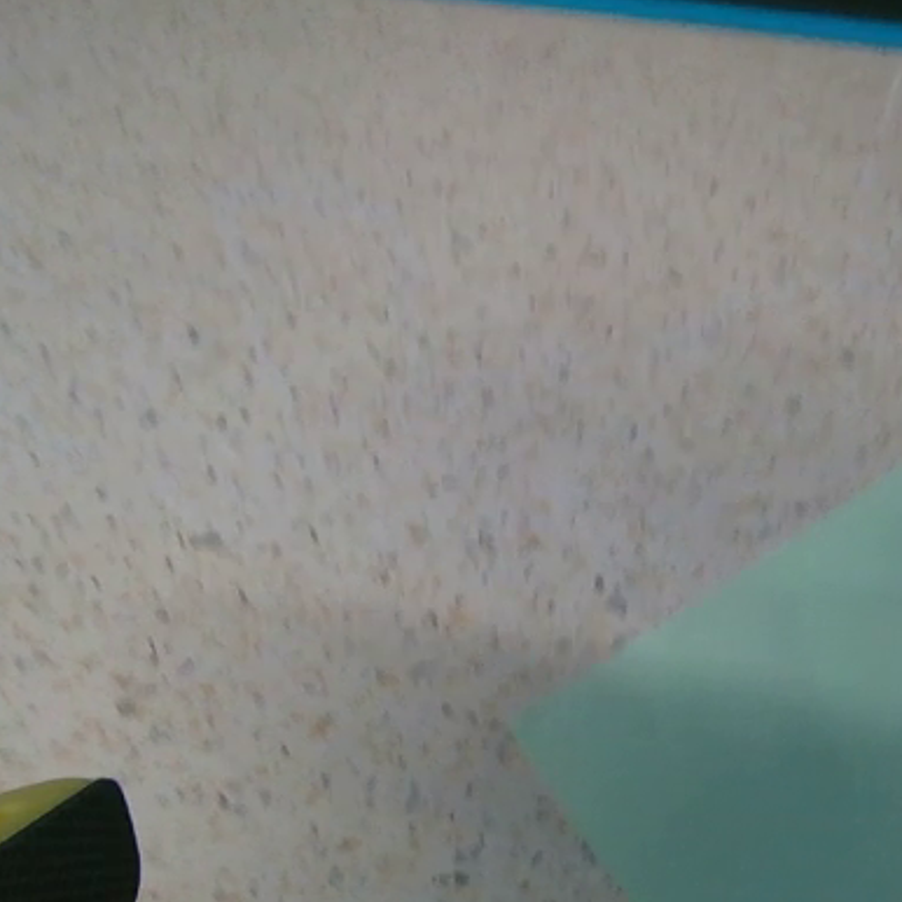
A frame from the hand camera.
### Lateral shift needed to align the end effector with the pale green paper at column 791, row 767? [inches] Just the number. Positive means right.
+1.9

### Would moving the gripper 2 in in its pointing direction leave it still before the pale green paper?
Yes

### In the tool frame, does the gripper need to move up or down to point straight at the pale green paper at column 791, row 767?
down

